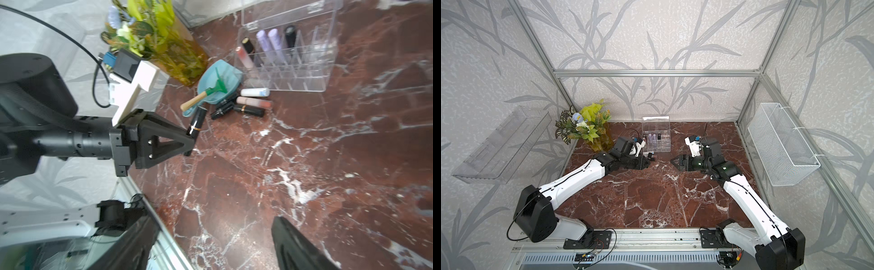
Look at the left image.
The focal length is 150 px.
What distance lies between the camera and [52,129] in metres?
0.196

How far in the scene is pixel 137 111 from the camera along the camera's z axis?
253 mm

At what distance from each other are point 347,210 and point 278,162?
0.390 feet

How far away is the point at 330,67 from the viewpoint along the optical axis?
297mm

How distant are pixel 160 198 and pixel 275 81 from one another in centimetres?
47.4

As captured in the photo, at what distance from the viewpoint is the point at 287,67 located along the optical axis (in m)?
0.349

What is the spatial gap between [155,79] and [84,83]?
57.6 cm

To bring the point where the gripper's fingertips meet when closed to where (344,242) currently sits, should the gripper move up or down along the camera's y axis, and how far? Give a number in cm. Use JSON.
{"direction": "down", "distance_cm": 9.3}

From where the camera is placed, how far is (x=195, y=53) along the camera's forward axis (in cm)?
54.0

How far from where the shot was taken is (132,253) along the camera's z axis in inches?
2.87

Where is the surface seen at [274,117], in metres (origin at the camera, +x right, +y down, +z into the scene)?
(0.141, -0.039, 0.340)

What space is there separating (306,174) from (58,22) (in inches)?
32.46

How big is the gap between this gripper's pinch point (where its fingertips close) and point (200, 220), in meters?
0.326

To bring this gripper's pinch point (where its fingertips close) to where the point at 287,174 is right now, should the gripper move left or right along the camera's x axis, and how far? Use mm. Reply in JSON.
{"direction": "right", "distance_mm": 145}

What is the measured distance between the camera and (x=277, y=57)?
346 millimetres

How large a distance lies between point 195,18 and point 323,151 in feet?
2.420

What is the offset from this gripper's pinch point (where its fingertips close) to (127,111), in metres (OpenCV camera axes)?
(-0.115, -0.082, 0.113)

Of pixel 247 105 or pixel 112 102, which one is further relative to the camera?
pixel 247 105

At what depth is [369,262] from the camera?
201 millimetres

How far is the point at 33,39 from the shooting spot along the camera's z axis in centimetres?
47.7

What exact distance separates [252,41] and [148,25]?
309mm

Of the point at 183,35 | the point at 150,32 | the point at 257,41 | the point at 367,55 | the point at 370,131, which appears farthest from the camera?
the point at 183,35

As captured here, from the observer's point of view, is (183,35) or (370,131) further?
(183,35)

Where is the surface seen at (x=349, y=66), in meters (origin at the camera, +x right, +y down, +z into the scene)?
(0.253, -0.119, 0.278)

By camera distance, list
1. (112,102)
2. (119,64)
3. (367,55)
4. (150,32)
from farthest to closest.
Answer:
(150,32)
(367,55)
(112,102)
(119,64)

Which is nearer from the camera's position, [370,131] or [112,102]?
[112,102]

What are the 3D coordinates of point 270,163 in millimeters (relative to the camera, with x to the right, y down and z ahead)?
(122, 53, 318)
